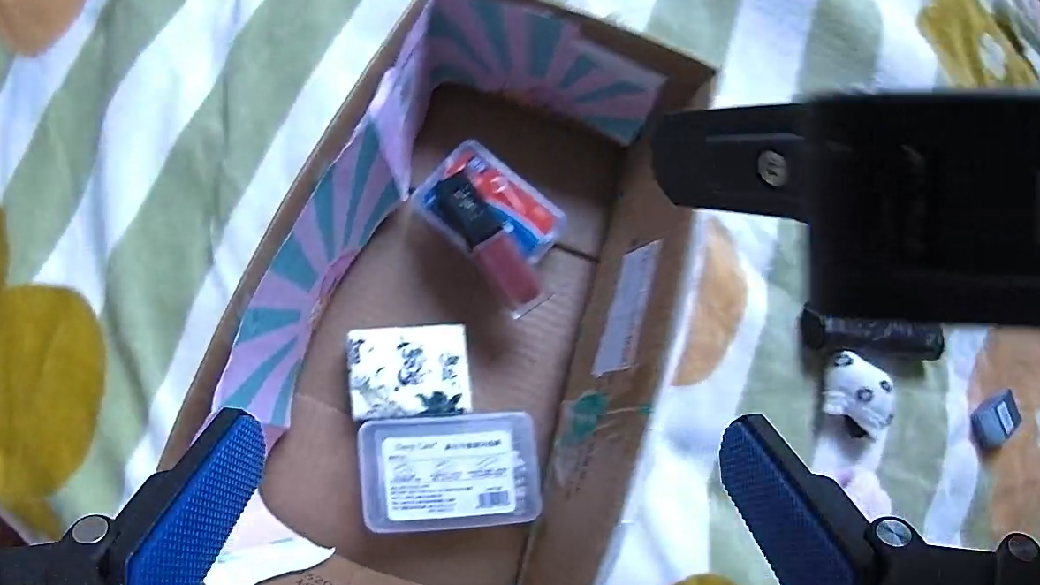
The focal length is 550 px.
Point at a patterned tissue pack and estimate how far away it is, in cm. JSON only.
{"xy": [408, 371], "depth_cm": 29.3}
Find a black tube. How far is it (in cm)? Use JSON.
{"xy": [870, 336], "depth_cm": 32.5}
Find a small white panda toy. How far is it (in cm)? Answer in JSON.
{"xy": [861, 398], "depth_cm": 31.2}
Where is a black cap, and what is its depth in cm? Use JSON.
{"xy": [467, 208], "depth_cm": 29.5}
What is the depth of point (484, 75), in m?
0.34
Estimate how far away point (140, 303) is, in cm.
30.8
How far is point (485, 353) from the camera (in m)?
0.32
